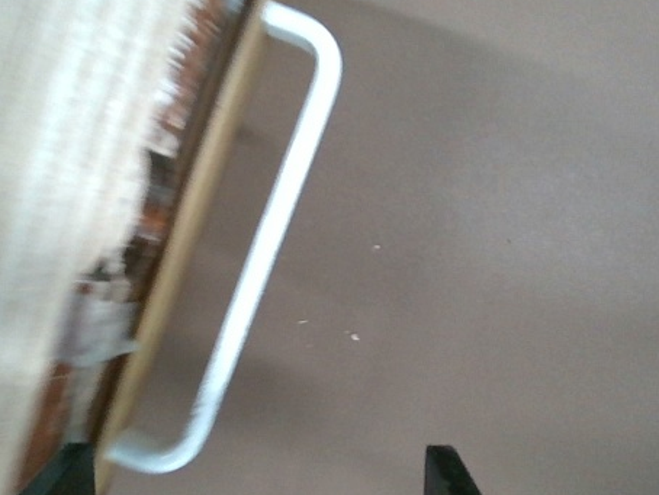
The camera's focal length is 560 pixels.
**Question:** So how far away from us is the point at (246, 137) in this picture?
[A] 11.8 centimetres
[B] 7.0 centimetres
[C] 20.1 centimetres
[D] 34.0 centimetres
**Answer:** D

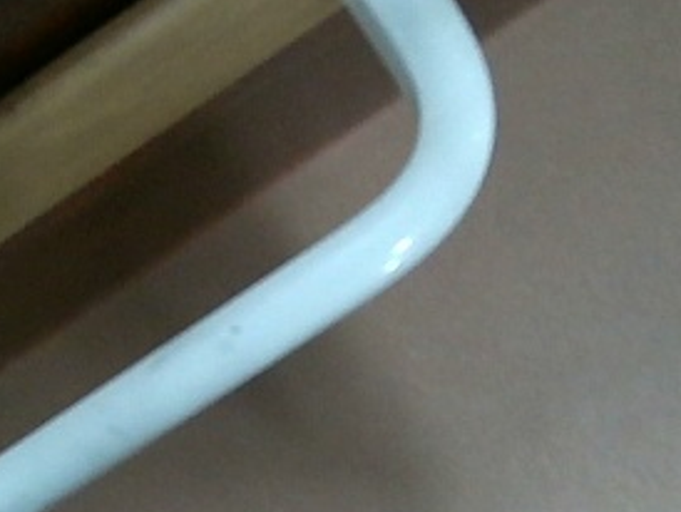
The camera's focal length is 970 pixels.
**Question:** So how far away from us is the point at (41, 386) in this picture?
[A] 79.0 centimetres
[B] 25.5 centimetres
[C] 44.9 centimetres
**Answer:** B

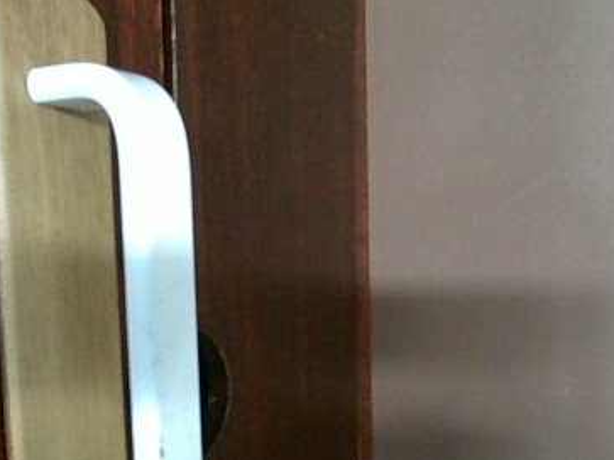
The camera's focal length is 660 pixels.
**Question:** So how far away from us is the point at (134, 154) in this picture?
[A] 4.1 centimetres
[B] 7.3 centimetres
[C] 13.1 centimetres
**Answer:** C

